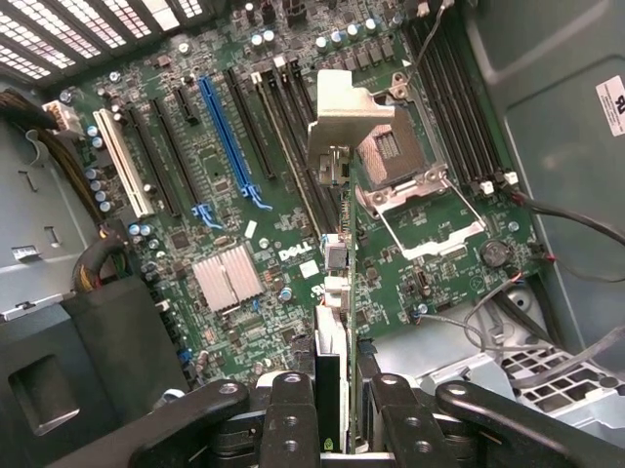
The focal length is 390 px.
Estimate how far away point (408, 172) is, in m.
0.308
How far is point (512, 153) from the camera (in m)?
0.307
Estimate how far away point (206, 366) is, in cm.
31.5
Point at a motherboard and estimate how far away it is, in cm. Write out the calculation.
Location: (193, 155)
Edge pixels: (128, 236), (488, 106)
Size in the image = √((488 − 128)² + (236 − 106)²) = 383 px
True size ≈ 30.8 cm
Depth = focal length × true size ÷ size in the image = 390 × 30.8 ÷ 383 = 31.4 cm
